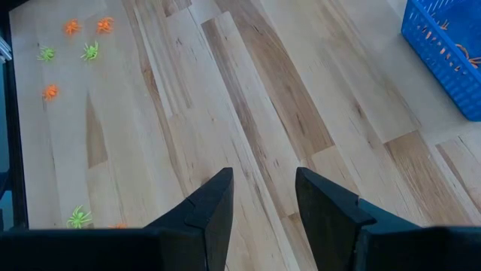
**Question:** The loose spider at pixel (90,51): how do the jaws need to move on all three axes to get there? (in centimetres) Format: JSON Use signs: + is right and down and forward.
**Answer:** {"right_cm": -25.1, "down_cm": -4.6, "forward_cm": 30.2}

